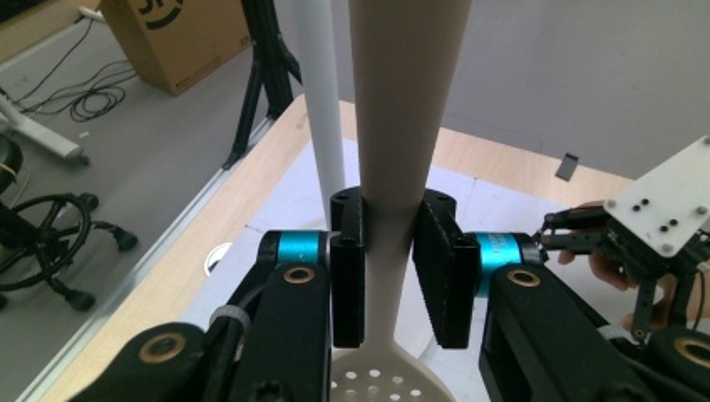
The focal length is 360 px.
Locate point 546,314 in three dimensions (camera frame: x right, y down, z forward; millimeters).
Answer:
(31, 19, 59)

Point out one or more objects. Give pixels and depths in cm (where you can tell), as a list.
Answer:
- handle (394, 126): 7.6 cm
- perforated bowl (391, 381)

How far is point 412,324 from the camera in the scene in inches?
15.05

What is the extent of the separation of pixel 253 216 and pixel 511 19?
213.0 centimetres

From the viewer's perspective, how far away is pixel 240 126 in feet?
4.426

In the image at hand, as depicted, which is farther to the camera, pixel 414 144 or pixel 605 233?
pixel 605 233

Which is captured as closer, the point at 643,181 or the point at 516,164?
the point at 643,181

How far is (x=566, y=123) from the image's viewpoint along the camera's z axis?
1530 millimetres

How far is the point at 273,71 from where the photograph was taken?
1298 mm

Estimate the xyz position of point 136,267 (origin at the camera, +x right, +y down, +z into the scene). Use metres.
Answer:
(-0.687, 0.207, 1.134)

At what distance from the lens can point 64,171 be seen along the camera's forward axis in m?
1.376

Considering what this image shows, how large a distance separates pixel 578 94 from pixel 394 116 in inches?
75.48

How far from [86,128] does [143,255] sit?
750 mm

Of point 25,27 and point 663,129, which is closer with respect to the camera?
point 663,129

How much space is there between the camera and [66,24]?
1.994 m

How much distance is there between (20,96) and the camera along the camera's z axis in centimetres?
164.6

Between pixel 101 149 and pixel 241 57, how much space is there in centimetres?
77.5

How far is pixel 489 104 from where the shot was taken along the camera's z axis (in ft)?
5.274
